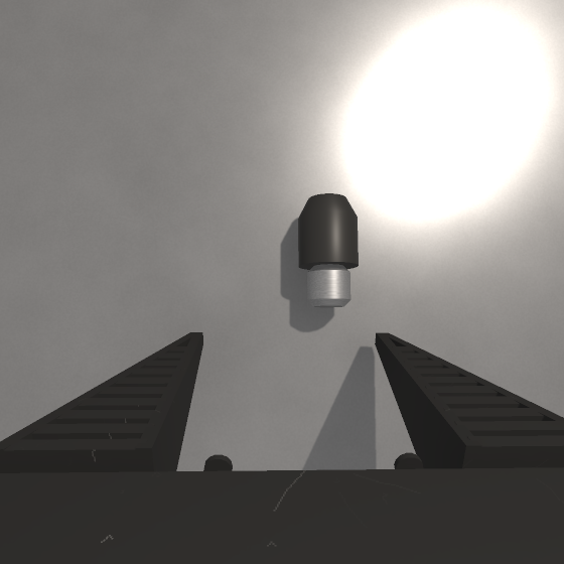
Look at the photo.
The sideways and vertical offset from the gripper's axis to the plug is 12 millimeters to the right and 32 millimeters up.
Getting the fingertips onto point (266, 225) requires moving 8 millimeters to the left, 35 millimeters up and 25 millimeters forward.
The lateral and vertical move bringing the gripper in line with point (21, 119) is 99 millimeters to the left and 72 millimeters up.
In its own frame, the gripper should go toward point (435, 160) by 58 millimeters to the right and 57 millimeters up.
